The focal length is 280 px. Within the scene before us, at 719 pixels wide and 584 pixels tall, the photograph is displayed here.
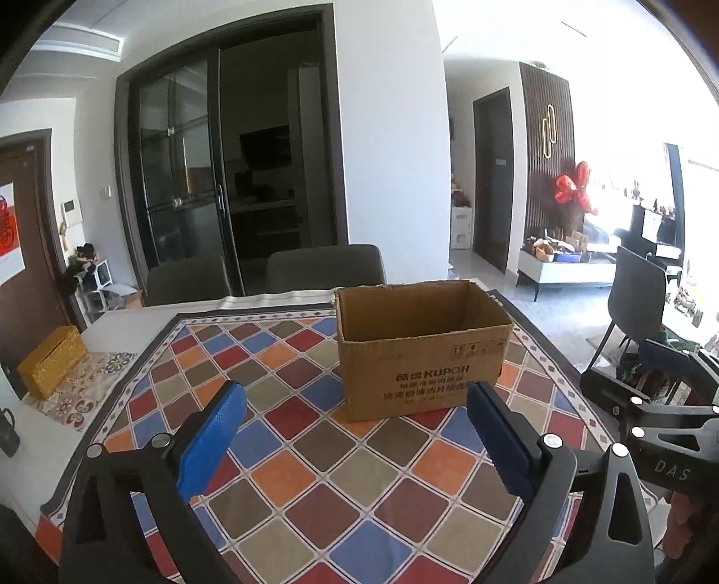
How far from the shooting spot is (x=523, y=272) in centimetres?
228.7

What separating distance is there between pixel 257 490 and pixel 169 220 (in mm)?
1853

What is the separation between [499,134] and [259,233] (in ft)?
10.43

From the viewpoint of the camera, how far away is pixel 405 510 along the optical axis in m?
0.25

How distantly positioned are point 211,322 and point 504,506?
2.468ft

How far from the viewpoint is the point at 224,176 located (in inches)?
54.79

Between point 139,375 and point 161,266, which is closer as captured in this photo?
point 139,375

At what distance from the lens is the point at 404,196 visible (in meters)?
1.42

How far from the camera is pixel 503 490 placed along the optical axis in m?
0.25

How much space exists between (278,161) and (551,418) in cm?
341.8

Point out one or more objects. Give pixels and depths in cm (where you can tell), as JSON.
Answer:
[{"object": "colourful diamond-pattern cloth", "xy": [315, 454], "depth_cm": 33.4}, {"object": "open cardboard box", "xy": [423, 355], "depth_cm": 32.5}, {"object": "yellow woven box", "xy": [52, 362]}]

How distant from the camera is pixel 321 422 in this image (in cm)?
38.5

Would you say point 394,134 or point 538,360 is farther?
point 394,134

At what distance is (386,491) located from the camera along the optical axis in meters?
0.28

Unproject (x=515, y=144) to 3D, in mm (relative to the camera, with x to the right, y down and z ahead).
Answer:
(1559, -1578, 2030)

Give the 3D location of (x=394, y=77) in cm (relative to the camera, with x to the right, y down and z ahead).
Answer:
(20.6, -121.9, 108.8)

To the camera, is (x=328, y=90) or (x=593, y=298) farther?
(x=593, y=298)

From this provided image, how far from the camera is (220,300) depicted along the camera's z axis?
80.1 centimetres
